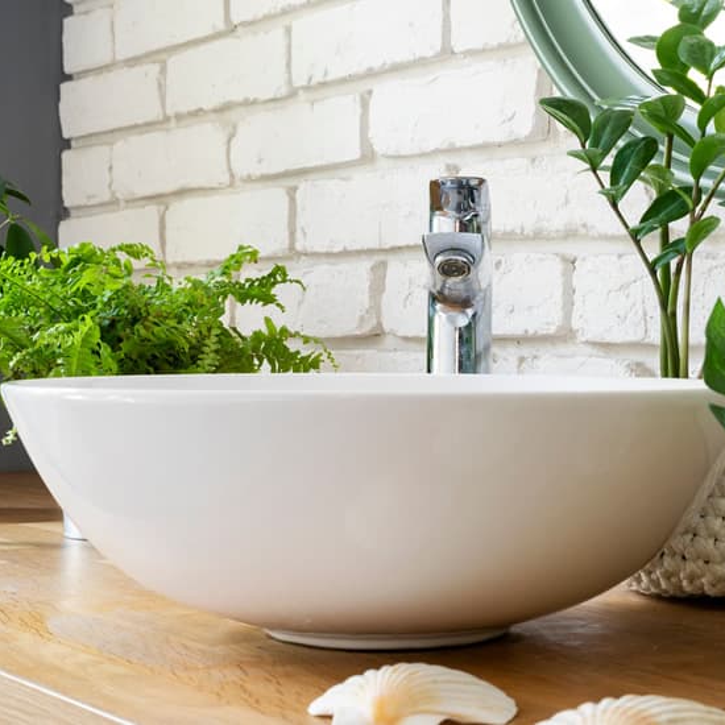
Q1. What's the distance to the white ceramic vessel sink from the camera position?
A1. ~44.0 inches

